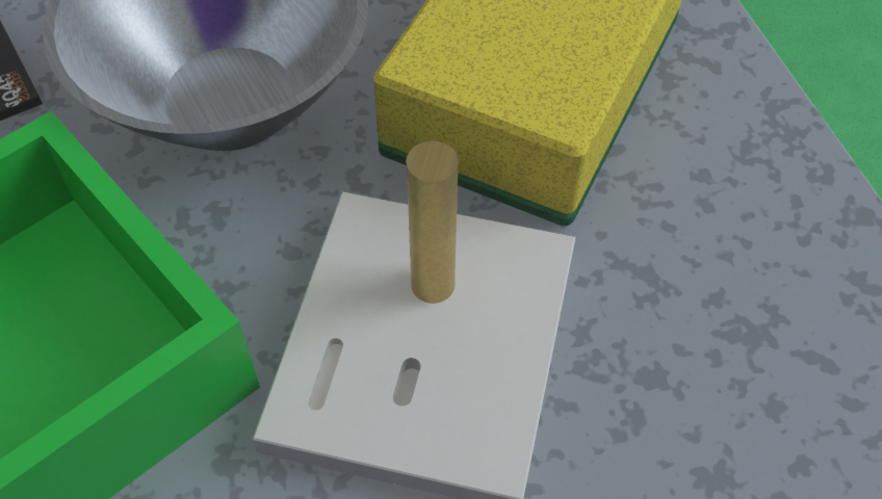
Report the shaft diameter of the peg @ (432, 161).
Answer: 1.3 cm.
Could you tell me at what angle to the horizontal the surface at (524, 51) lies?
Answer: 0°.
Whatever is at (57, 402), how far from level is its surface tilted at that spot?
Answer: 0°.
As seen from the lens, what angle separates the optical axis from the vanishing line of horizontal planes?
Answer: 56°.
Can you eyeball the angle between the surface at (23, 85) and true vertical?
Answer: 90°.
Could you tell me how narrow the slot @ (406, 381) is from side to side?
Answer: 0.6 cm.
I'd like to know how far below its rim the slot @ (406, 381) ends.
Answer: 0.7 cm.
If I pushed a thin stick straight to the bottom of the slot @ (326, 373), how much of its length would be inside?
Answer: 0.3 cm.
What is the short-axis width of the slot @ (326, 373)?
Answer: 0.5 cm.
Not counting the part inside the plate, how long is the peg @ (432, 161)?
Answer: 6.0 cm.
